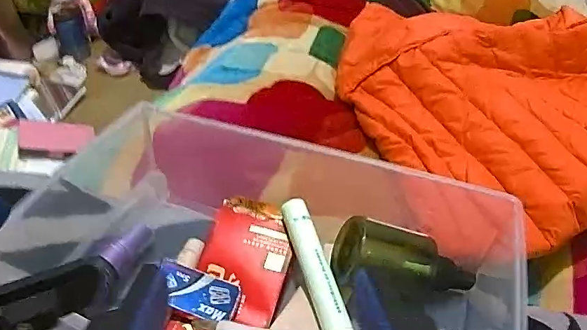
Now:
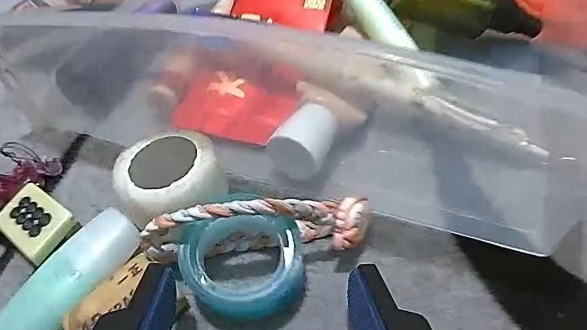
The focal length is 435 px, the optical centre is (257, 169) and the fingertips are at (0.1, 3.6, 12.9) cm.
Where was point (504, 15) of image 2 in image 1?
[442, 276]
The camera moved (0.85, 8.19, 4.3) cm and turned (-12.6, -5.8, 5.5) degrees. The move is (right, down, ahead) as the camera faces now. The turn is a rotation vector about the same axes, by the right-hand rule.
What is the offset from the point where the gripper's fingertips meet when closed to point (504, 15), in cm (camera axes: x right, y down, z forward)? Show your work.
Same point in image 1: (442, 276)
Lens distortion: too large to triangulate
Depth by eye ≈ 18.9 cm
Right of the camera ≈ 12.9 cm
Down from the camera ≈ -8.0 cm
Offset = (right, down, depth) - fingertips = (12.9, -8.0, 18.9) - (0.1, 3.6, 12.9) = (12.8, -11.6, 6.0) cm
Between the fingers? no
